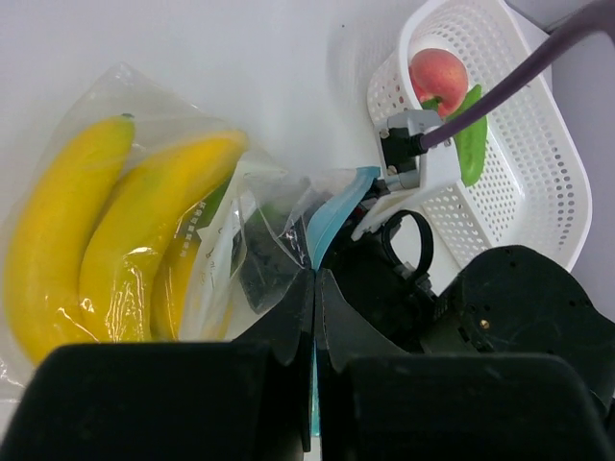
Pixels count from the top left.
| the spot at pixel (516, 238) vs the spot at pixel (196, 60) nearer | the spot at pixel (196, 60) |
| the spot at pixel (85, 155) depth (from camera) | 23.6 centimeters |
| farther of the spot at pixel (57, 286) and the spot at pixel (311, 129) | the spot at pixel (311, 129) |
